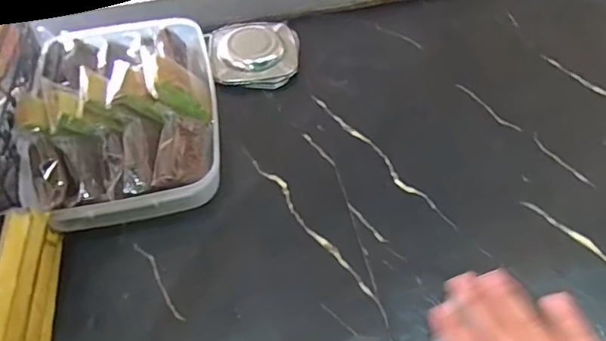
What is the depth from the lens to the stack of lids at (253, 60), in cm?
65.5
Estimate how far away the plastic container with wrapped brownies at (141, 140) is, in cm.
55.9
